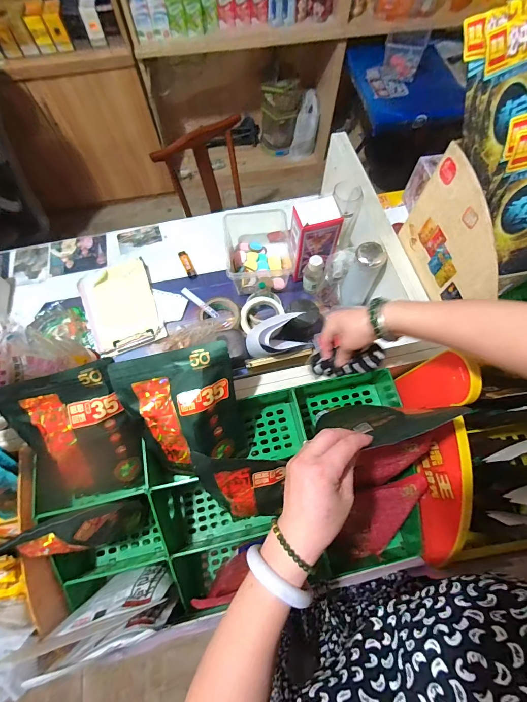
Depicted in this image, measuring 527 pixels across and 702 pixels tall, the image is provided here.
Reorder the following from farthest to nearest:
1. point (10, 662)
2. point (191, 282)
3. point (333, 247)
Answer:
point (191, 282) > point (333, 247) > point (10, 662)

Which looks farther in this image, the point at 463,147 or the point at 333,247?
the point at 333,247

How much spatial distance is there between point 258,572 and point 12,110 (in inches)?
73.48

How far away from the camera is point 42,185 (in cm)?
152.9

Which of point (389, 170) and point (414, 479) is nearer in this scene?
point (414, 479)

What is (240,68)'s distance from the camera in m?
1.545

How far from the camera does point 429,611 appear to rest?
9.46 inches

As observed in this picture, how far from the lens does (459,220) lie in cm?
47.8

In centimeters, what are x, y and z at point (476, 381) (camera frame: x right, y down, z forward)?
(27.0, 3.9, 39.7)

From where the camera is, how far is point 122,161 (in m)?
1.597

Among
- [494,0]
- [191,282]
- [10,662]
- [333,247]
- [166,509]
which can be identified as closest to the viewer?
[10,662]

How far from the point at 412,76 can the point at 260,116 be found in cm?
80.4

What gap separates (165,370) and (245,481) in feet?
0.631

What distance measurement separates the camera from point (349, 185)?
0.710 meters

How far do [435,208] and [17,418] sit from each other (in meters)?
0.710

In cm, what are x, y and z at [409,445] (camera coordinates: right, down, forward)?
(19.5, 12.6, 41.9)

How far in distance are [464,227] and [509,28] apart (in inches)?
8.87

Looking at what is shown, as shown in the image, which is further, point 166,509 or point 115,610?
point 166,509

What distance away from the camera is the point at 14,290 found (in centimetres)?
79.7

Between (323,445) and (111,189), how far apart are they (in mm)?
1884

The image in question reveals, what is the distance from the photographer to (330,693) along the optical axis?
0.225 m

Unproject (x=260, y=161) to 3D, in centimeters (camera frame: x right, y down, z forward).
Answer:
(-1.9, -108.7, 179.6)

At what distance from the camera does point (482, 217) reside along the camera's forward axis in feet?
1.429
